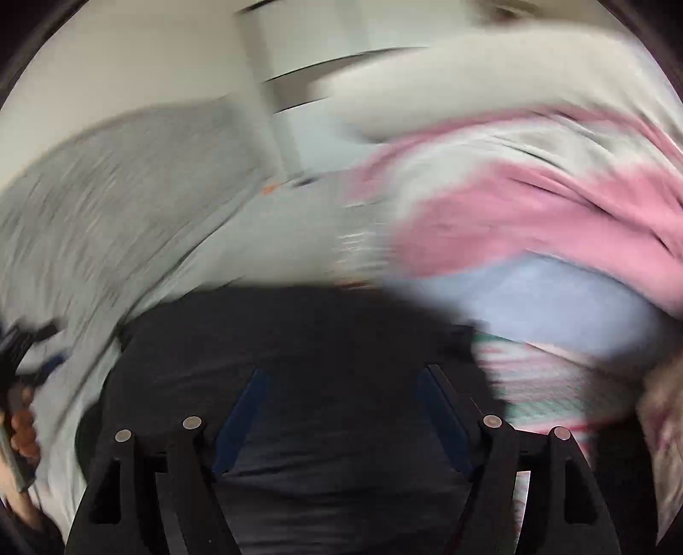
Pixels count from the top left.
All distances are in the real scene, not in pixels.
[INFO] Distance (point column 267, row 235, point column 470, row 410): 79.2 centimetres
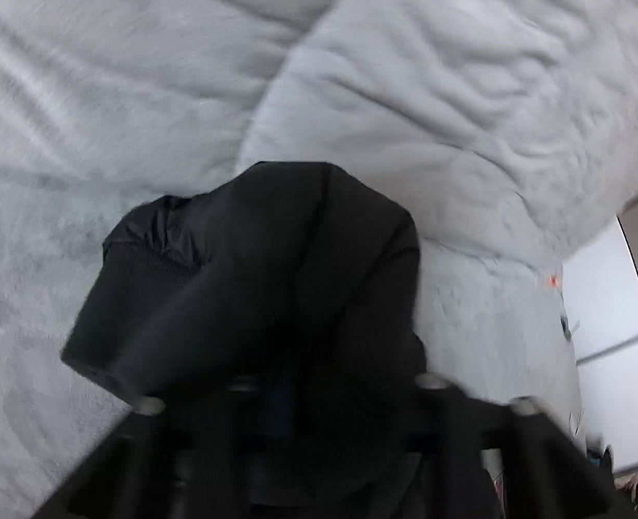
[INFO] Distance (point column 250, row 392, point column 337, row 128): 12.9 centimetres
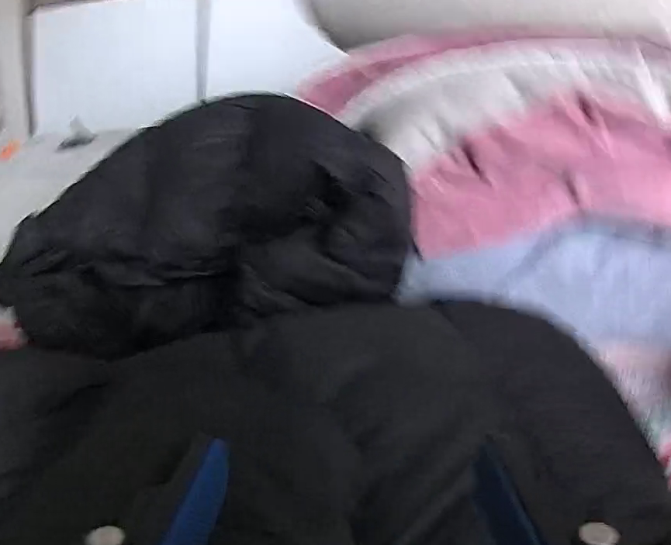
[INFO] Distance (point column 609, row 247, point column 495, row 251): 12.7 centimetres
